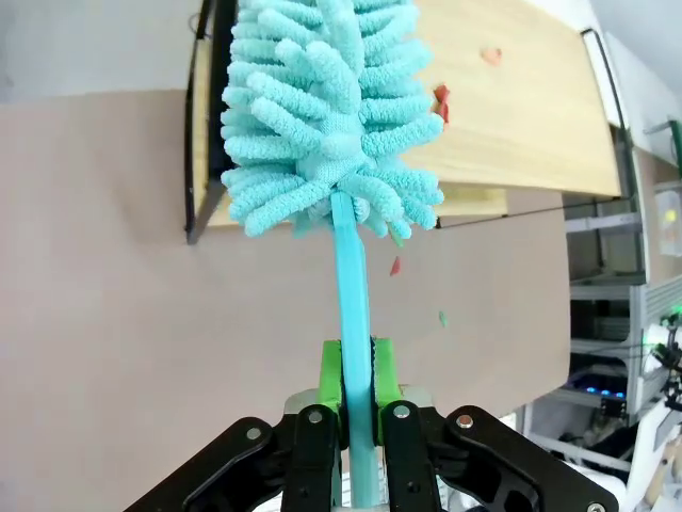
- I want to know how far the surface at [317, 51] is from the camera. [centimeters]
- 10.2cm.
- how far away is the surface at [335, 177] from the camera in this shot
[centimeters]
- 12.2cm.
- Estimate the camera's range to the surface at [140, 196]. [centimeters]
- 43.6cm.
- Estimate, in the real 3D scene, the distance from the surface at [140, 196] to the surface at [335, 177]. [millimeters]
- 414mm.
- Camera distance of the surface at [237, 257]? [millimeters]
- 490mm.
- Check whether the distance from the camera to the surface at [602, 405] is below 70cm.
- No.
